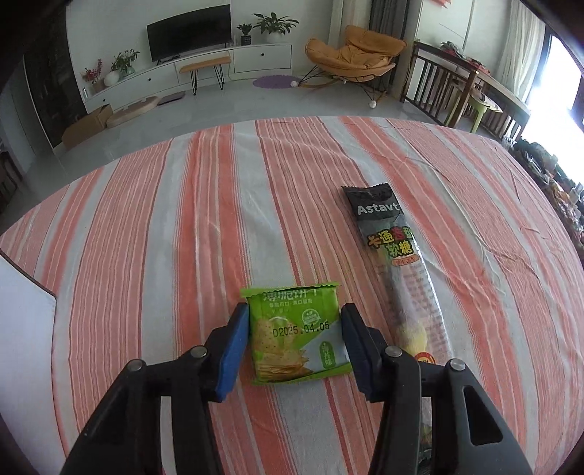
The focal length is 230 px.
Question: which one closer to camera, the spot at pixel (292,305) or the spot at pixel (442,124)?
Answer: the spot at pixel (292,305)

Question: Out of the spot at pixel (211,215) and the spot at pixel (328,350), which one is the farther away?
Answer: the spot at pixel (211,215)

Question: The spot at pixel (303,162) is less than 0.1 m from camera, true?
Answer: no

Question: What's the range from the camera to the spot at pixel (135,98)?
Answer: about 1.524 m

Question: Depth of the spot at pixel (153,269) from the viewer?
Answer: about 0.141 m

